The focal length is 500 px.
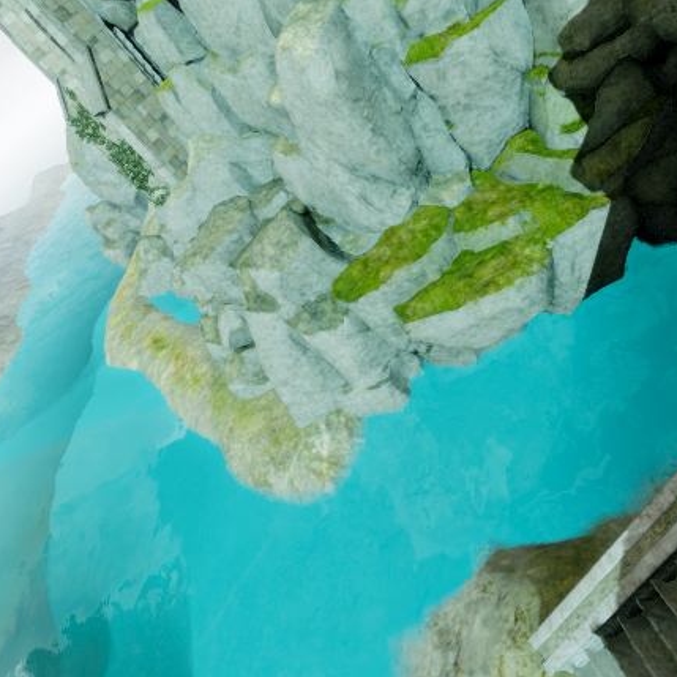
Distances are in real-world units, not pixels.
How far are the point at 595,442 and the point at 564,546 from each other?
2.49 m

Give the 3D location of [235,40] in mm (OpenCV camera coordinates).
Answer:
(-2955, -8595, 13439)

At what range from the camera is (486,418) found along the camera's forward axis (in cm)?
1277

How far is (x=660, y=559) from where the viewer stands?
637cm

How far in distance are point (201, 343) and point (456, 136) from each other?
43.3ft

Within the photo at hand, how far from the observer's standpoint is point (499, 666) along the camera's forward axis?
27.0ft

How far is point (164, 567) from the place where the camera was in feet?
54.5

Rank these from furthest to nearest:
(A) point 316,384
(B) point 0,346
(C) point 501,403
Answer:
(B) point 0,346 > (A) point 316,384 > (C) point 501,403

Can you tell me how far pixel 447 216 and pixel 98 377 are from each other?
22392 mm

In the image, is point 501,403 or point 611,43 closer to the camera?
point 611,43

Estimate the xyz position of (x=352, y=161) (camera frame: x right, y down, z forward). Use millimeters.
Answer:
(332, -4303, 11793)

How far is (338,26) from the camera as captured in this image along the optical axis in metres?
10.4

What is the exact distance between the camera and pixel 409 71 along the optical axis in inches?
428

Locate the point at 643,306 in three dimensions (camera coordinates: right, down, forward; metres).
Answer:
(7.08, -0.82, 12.19)

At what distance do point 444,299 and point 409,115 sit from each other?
15.0 ft

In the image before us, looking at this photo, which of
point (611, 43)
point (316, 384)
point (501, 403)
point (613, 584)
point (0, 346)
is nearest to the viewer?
point (613, 584)

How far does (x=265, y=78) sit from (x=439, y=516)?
1236 centimetres

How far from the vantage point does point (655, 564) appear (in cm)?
642

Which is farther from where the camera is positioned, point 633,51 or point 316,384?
point 316,384

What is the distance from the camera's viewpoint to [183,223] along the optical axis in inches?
726

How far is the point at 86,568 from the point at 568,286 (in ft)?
67.7

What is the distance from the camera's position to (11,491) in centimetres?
2914

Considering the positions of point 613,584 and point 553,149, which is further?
point 553,149
